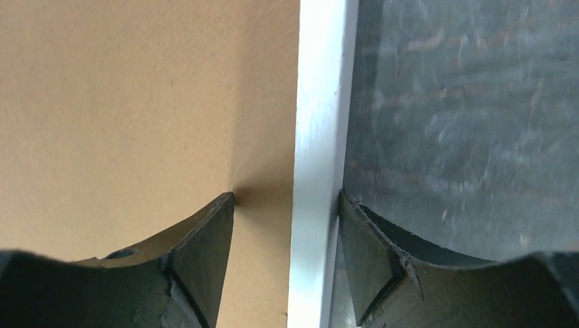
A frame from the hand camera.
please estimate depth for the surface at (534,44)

11.0 cm

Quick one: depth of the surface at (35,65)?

18.9 cm

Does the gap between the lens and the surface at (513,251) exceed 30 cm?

nope

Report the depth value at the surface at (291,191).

15.2 cm

